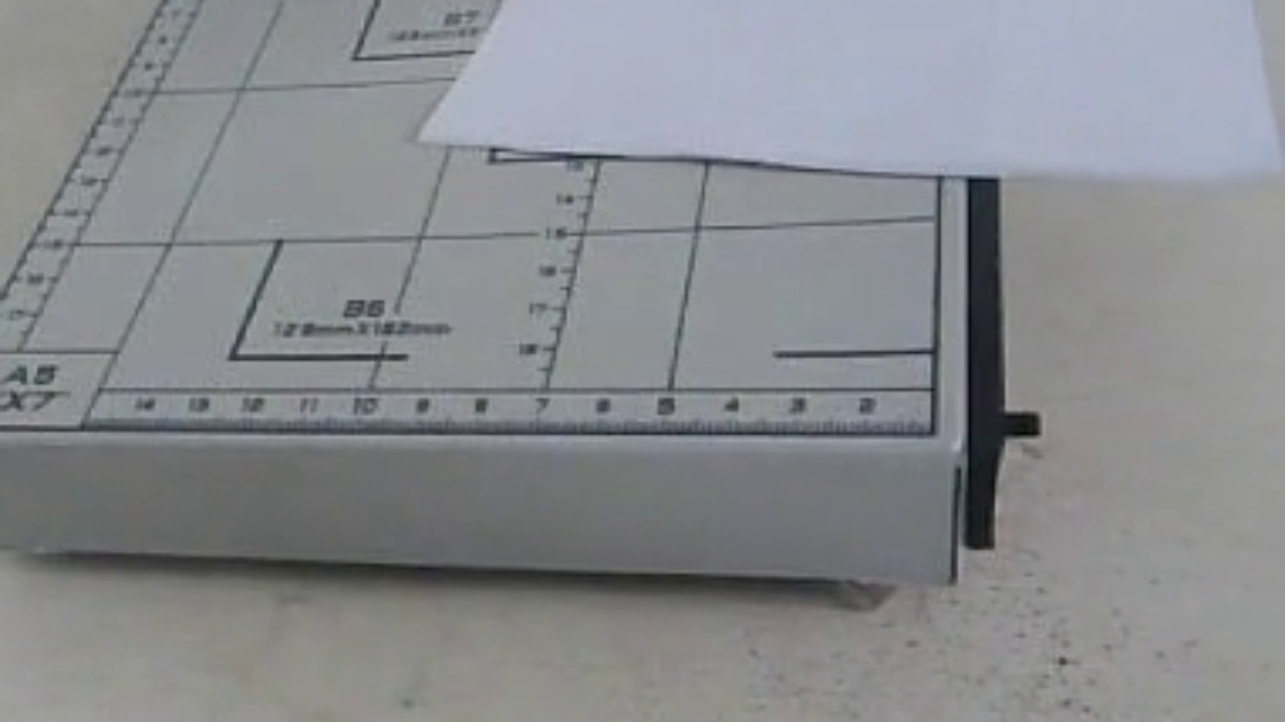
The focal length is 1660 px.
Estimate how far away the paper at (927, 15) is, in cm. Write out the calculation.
True span ≈ 14.3 cm
Edges: (497, 15), (1252, 15)
Apparent span = 1252 - 497 = 755 px
Depth = focal length * true span / apparent span = 1660 * 14.3 / 755 = 31.4 cm
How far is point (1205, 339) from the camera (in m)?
0.295
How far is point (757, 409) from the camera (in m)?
0.255
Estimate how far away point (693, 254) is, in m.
0.284
